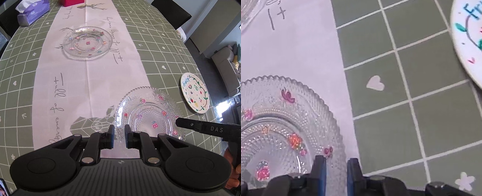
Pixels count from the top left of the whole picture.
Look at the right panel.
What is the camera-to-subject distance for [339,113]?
9.16 inches

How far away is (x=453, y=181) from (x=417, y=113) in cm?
5.9

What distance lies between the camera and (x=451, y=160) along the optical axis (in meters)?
0.187

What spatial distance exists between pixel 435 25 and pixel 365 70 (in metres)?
0.073

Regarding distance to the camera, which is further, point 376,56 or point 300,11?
point 300,11

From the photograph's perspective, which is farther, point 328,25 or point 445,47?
point 328,25

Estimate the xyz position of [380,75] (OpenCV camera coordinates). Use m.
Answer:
(0.016, -0.019, 0.230)

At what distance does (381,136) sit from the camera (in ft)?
0.697

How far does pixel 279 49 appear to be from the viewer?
28.6 cm

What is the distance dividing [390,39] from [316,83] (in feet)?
0.258

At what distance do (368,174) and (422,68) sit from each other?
0.094 metres

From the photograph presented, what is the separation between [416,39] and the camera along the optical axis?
0.228m

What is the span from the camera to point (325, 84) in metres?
0.247

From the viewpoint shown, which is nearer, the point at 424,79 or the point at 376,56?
the point at 424,79

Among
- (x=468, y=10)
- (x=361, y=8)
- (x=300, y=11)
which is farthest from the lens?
(x=300, y=11)

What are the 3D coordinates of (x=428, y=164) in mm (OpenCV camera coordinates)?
(49, 48, 192)

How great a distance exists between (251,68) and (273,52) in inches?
1.36

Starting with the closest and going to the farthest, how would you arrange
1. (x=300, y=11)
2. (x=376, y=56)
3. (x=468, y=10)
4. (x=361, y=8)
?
(x=468, y=10) → (x=376, y=56) → (x=361, y=8) → (x=300, y=11)

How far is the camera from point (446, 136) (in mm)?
194

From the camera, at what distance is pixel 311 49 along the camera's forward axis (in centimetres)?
26.8

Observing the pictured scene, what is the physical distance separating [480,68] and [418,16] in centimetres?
7.7

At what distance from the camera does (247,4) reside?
340 millimetres

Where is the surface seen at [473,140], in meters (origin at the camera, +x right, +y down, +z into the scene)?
(0.081, 0.030, 0.185)
